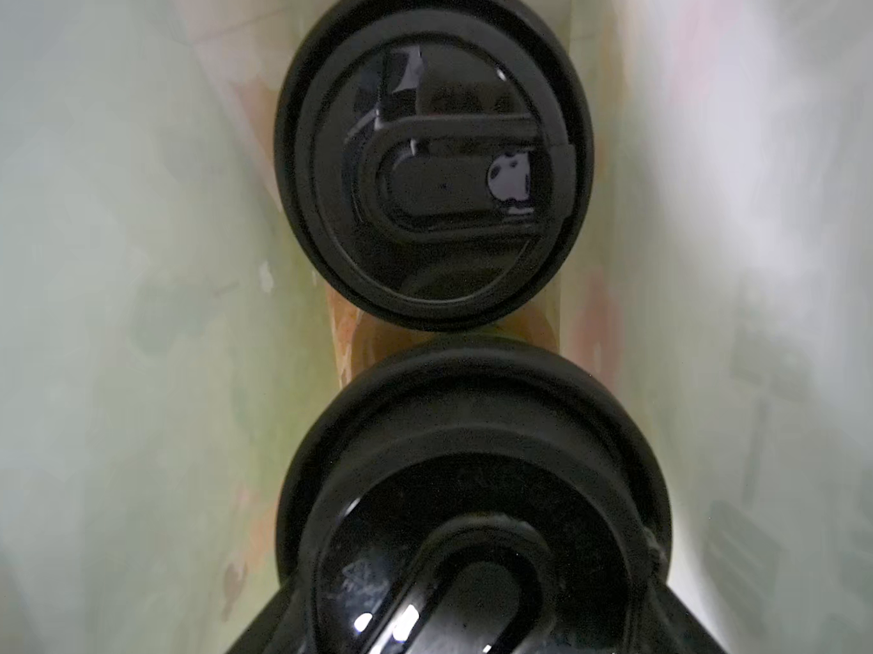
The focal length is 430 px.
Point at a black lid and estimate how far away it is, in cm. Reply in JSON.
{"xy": [476, 513], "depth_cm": 7.6}
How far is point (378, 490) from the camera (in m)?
0.075
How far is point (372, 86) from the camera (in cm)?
9.5
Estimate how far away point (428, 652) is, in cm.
7.8
